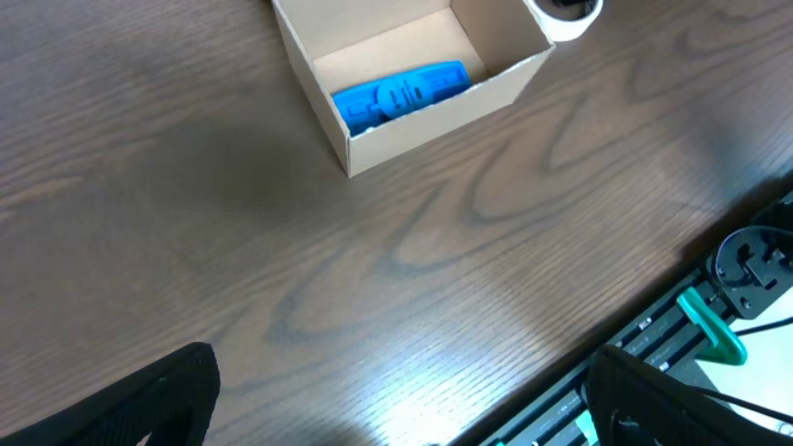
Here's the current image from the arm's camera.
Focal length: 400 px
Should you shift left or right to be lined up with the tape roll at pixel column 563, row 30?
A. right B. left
A. right

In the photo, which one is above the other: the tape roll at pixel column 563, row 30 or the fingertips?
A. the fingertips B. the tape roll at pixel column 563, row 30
B. the tape roll at pixel column 563, row 30

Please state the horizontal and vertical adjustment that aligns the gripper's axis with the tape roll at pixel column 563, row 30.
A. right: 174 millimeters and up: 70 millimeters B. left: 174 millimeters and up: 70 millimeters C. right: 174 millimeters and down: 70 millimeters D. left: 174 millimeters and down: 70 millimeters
A. right: 174 millimeters and up: 70 millimeters

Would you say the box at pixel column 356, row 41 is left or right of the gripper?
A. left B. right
A. left

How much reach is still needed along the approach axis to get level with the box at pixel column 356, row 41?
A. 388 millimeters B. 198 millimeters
A. 388 millimeters

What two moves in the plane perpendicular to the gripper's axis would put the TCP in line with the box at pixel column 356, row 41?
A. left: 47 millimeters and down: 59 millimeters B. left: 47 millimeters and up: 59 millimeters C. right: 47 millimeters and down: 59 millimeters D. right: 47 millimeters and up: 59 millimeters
B. left: 47 millimeters and up: 59 millimeters

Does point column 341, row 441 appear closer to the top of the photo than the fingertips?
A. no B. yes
A. no

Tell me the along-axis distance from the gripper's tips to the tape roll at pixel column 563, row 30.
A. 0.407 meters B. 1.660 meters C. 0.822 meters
A. 0.407 meters

